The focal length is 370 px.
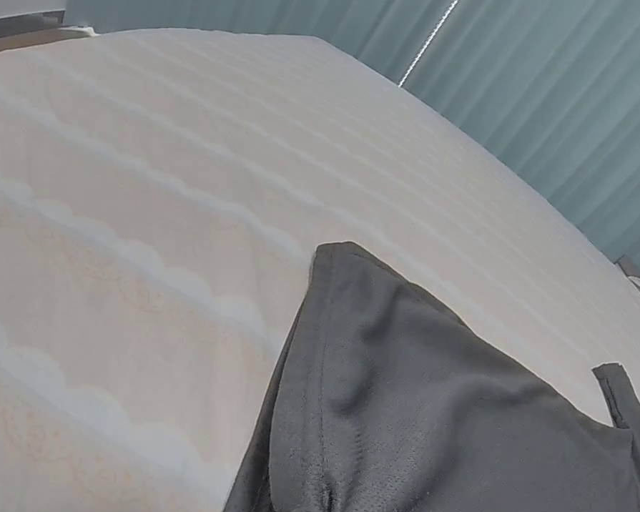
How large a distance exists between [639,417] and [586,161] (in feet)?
4.623

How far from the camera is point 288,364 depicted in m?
0.162

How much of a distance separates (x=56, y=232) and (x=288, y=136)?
27.0cm

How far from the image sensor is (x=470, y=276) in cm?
35.7

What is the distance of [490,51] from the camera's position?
129.9 centimetres

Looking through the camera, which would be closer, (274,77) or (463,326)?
(463,326)

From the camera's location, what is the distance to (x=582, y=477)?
8.06 inches

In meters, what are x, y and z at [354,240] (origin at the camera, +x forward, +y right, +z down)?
(0.292, 0.026, -0.012)

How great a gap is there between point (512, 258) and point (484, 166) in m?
0.526

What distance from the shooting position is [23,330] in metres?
0.123

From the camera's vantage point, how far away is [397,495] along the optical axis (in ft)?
0.422

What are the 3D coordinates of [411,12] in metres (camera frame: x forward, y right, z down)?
(1.317, 0.334, -0.939)

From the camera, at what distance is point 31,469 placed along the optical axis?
0.089 metres

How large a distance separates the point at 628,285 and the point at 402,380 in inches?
59.30

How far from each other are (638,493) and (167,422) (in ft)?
1.279

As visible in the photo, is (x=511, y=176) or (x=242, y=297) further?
(x=511, y=176)

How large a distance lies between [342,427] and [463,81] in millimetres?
1548

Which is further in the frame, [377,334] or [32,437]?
[377,334]

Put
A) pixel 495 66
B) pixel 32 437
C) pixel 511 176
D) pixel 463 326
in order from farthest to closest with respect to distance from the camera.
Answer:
pixel 495 66 → pixel 511 176 → pixel 463 326 → pixel 32 437

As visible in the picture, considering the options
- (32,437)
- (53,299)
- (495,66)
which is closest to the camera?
(32,437)

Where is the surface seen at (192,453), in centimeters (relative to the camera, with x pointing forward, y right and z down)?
(12.0, -4.9, 7.2)

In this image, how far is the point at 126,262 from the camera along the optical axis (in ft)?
0.570

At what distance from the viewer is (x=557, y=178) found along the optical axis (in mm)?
1443
